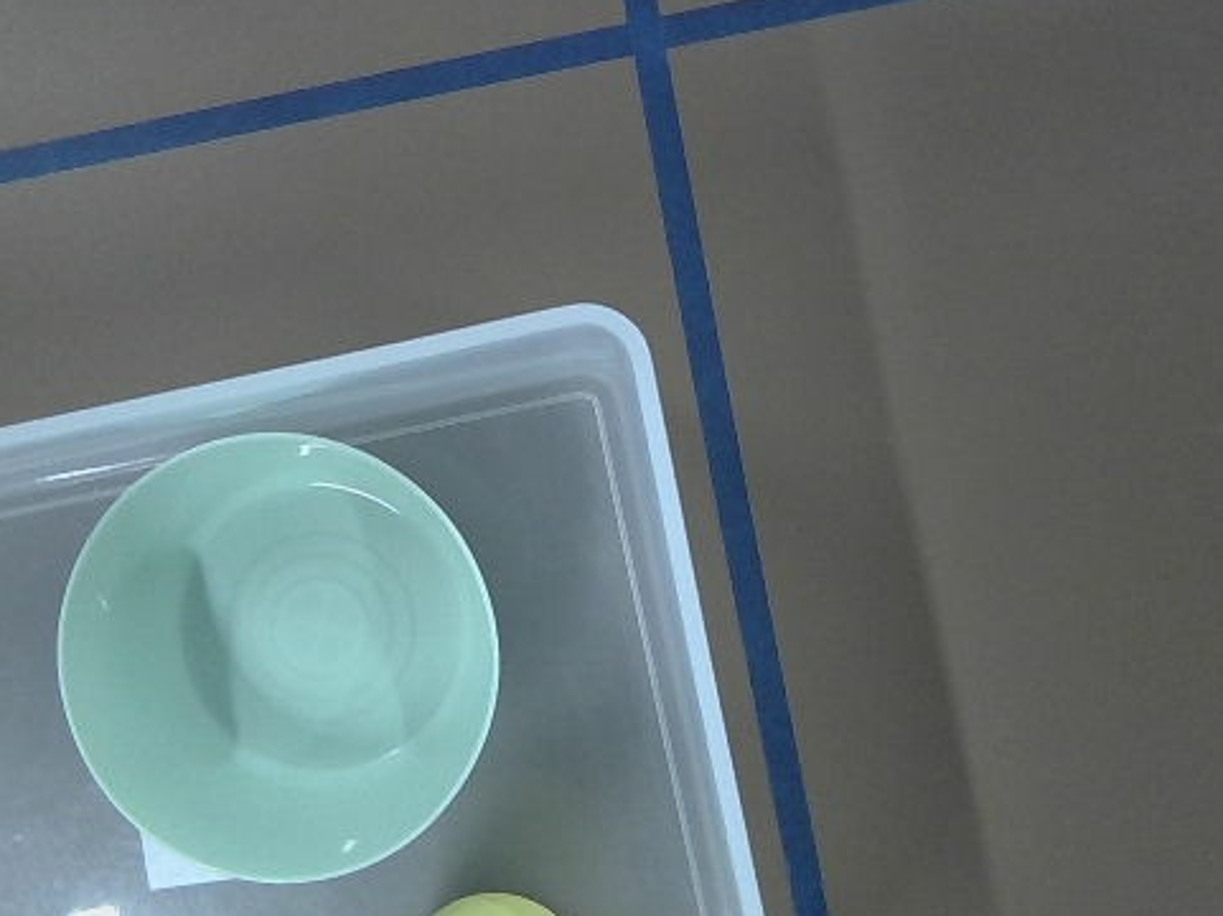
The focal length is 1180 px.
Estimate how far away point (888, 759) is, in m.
0.350
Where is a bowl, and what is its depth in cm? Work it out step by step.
Pixel: (283, 645)
Edges: (278, 433), (278, 881)
Apparent span = 881 - 433 = 448 px
Physical span ≈ 12.4 cm
Depth = focal length · physical span / apparent span = 1180 · 12.4 / 448 = 32.7 cm
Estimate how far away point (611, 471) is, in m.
0.354
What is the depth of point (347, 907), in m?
0.359
